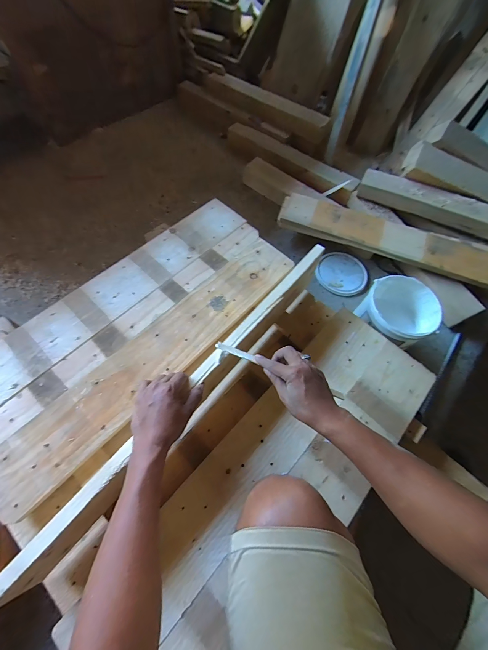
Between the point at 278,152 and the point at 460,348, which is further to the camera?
the point at 278,152

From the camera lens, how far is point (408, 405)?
60.6 centimetres

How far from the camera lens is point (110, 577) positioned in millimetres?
288

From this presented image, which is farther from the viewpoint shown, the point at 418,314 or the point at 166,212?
the point at 166,212

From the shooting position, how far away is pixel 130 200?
3.634 ft

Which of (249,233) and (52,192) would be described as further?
(52,192)

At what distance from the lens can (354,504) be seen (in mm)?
522

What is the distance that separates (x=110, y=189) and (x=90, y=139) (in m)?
0.360

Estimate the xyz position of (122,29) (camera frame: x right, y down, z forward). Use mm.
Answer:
(-498, -1208, 1132)

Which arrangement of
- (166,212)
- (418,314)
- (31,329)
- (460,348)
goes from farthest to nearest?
(166,212), (460,348), (418,314), (31,329)

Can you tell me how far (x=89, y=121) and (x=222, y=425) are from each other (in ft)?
4.755

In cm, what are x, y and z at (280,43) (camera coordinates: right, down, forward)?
(17.1, -133.2, 131.1)

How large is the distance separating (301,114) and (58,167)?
3.562 ft

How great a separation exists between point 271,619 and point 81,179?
146.3 centimetres

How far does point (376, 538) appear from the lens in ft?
2.694

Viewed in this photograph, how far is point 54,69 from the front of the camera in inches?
41.18

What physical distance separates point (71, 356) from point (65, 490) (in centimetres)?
26.3

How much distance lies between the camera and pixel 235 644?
300 millimetres

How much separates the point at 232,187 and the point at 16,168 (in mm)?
928

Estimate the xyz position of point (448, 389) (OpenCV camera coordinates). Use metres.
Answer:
(0.652, 0.207, 0.883)

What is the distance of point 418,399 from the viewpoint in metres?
0.613

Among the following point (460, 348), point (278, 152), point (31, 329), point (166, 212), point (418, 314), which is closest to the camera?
point (31, 329)

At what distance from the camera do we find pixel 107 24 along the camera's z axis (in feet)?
3.579
